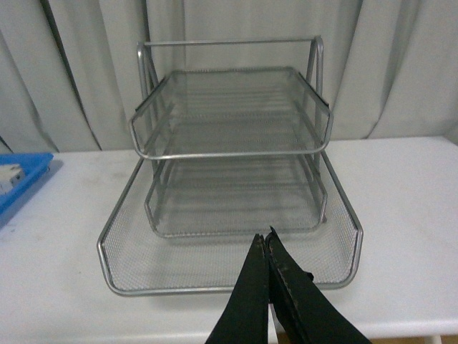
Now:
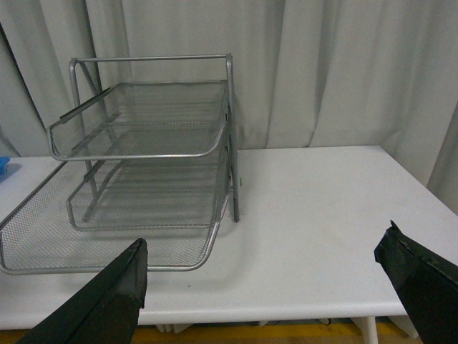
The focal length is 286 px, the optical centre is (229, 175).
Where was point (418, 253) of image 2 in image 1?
on the gripper
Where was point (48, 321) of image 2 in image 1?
on the gripper
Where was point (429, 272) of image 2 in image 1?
on the gripper
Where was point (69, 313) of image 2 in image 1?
on the gripper
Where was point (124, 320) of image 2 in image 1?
on the gripper
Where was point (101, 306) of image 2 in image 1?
on the gripper
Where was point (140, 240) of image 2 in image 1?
on the gripper
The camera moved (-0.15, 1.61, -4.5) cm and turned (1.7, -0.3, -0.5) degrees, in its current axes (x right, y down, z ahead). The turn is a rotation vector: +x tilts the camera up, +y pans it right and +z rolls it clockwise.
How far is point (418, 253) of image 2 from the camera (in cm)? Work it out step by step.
Same point in image 1: it moves with the camera, so can't triangulate
Depth ≈ 8.2 cm
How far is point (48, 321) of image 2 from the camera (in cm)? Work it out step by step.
Same point in image 1: it moves with the camera, so can't triangulate
Depth ≈ 6.4 cm
